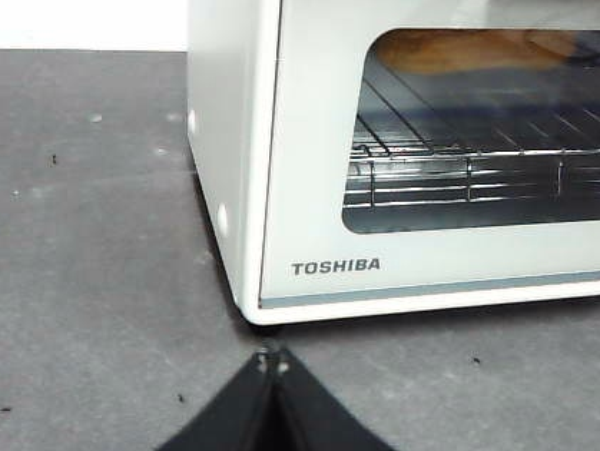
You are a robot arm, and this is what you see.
Operator: Say the depth of pixel (334, 367). Answer in meters. A rough figure will do.
Robot: Approximately 0.31 meters.
Operator: Pixel (42, 155) and pixel (431, 232): distance, in meters? A rough figure will do.
Robot: Approximately 0.31 meters.
Operator: Estimate the camera's range to pixel (277, 362). Answer in meters. A rough figure will do.
Robot: Approximately 0.12 meters.
